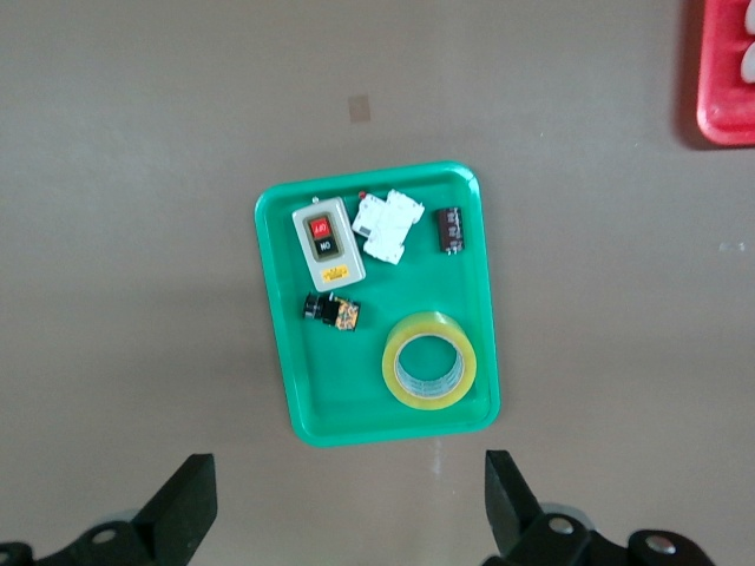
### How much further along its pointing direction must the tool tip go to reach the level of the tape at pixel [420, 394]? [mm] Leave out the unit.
377

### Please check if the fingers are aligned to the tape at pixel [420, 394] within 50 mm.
no

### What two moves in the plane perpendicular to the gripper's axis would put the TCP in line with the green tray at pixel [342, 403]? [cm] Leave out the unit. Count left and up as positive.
4.1, -12.7

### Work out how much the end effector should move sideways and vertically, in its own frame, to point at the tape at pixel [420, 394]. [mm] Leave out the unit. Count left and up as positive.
-57, -98

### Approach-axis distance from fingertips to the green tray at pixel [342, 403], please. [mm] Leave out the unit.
425

